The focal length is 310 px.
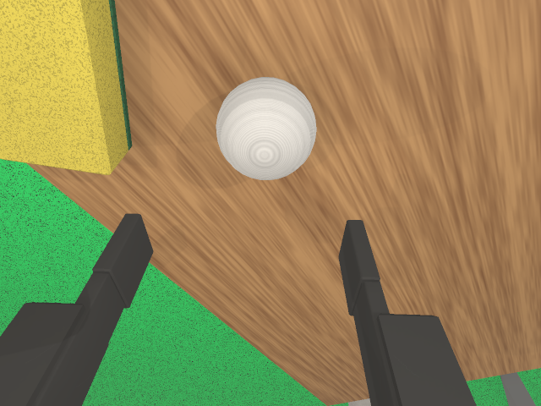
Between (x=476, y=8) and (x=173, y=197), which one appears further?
(x=173, y=197)

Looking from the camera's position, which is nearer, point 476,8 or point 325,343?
point 476,8

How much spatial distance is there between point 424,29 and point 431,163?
90 millimetres

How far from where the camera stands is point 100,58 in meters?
0.15

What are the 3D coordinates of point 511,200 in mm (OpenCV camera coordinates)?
(188, -2, 238)

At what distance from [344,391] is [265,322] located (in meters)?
0.23

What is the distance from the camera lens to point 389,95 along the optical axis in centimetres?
19.0

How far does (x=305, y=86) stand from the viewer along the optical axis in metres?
0.19

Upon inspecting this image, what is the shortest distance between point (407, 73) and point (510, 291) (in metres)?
0.27

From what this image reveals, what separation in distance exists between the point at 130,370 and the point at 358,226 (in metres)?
2.87

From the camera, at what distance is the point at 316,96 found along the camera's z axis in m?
0.19

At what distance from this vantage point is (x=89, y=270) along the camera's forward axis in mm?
1640

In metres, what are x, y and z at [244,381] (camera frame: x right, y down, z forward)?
(-0.210, 1.455, 2.496)

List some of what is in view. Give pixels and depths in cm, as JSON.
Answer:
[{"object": "ball", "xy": [265, 128], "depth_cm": 14.8}, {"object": "sponge", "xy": [62, 85], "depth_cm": 15.3}]

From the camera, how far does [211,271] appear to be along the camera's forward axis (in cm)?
30.1

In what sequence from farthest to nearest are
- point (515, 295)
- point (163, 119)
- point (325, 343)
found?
1. point (325, 343)
2. point (515, 295)
3. point (163, 119)

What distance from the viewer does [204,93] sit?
0.19m

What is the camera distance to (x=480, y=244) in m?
0.27
